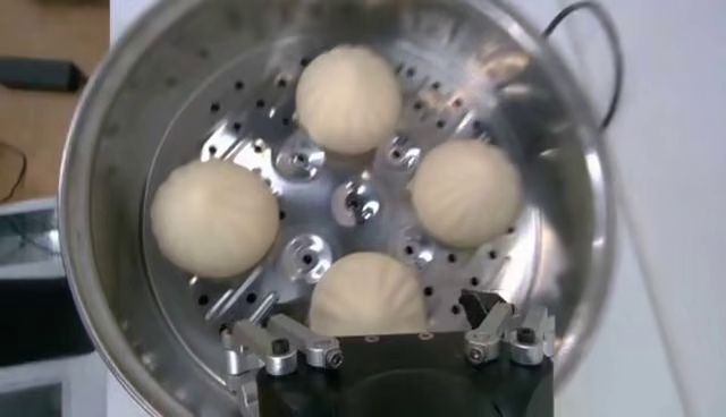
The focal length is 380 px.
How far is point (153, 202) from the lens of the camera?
22.8cm

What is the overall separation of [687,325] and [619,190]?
0.175 meters

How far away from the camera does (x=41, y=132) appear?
1123 mm

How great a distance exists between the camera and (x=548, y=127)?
0.780 ft

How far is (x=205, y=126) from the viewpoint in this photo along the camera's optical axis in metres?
0.269

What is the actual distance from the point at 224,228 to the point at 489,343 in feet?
0.502

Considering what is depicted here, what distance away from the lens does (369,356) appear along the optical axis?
0.151 meters

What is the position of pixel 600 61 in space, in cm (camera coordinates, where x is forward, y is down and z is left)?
(45.4, -18.9, -28.8)

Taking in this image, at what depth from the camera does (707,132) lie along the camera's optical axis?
16.13 inches

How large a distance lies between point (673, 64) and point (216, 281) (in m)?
0.512

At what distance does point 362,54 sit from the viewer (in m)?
0.226

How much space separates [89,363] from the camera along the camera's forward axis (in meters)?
0.772

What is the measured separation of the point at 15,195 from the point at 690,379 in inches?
60.94

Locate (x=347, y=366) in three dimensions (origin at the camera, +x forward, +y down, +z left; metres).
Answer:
(0.146, 0.059, 0.007)

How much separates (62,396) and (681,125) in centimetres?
113.1

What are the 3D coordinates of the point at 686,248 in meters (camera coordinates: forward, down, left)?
(0.428, 0.038, -0.371)

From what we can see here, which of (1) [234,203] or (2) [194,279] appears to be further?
(2) [194,279]

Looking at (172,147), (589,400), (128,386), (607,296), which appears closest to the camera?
(128,386)

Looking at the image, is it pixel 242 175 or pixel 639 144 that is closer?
pixel 242 175

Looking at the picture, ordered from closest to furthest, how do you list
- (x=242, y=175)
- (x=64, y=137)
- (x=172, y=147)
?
(x=242, y=175) → (x=172, y=147) → (x=64, y=137)

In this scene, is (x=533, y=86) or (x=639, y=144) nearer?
(x=533, y=86)

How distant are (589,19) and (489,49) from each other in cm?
31.9

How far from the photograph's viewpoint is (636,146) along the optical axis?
0.434 metres
